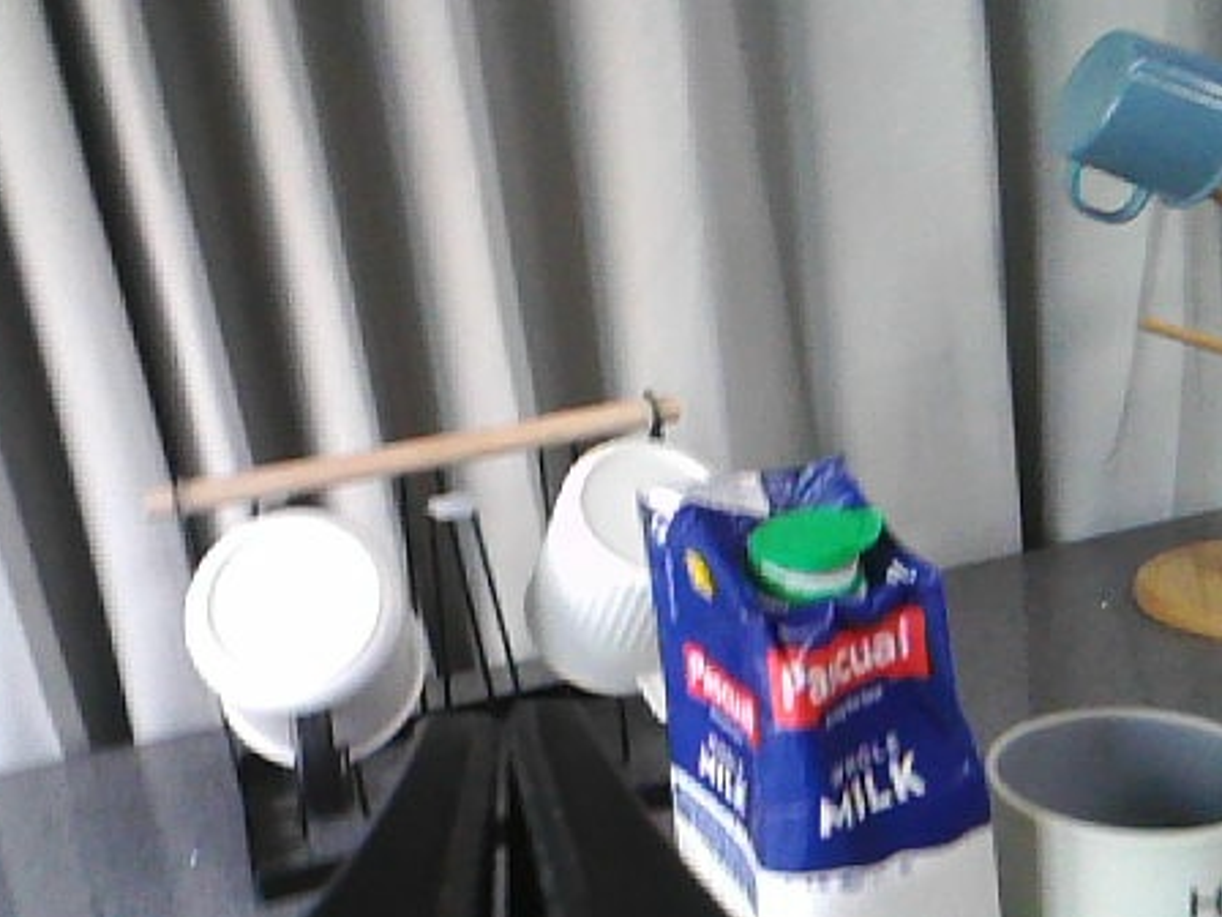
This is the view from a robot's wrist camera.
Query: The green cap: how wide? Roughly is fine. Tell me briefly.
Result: 3 centimetres or so.
